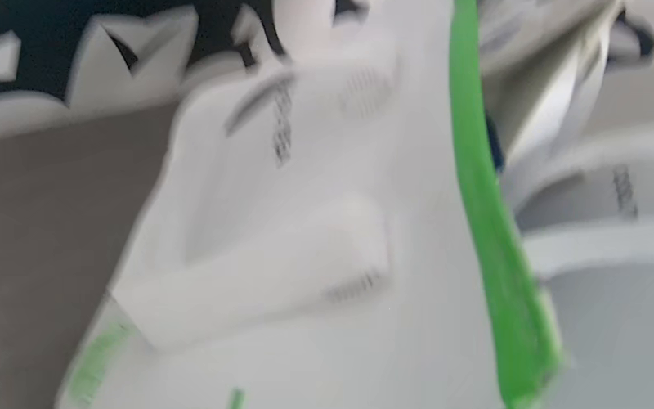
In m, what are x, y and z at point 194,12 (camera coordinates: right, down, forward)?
(-0.116, -0.159, 0.462)

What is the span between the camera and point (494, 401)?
128mm

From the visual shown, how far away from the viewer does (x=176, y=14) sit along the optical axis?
1.463 feet

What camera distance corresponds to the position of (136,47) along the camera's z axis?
1.430ft

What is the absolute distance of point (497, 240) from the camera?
0.478 feet

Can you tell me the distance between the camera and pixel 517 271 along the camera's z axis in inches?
5.46

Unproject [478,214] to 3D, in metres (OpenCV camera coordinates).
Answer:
(0.035, 0.001, 0.153)

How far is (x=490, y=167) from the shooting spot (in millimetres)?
159

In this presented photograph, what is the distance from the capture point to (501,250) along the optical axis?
144mm

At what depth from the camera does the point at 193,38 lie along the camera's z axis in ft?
1.596

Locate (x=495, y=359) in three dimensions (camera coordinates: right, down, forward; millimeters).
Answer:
(32, 29, 132)

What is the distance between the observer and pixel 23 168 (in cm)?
36.1
